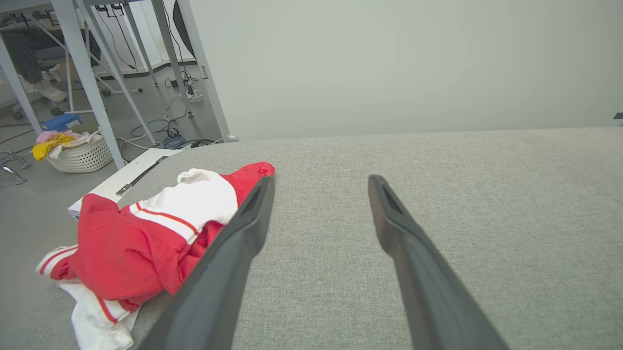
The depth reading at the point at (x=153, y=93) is 2068 mm.
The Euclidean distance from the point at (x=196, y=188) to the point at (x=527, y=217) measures 379 mm.
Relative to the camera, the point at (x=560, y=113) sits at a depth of 622 mm.
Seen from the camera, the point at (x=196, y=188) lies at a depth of 275 mm.
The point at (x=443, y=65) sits 578 mm from the camera.
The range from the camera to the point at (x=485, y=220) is 262 mm.
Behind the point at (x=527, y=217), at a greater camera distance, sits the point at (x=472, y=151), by 118 mm.
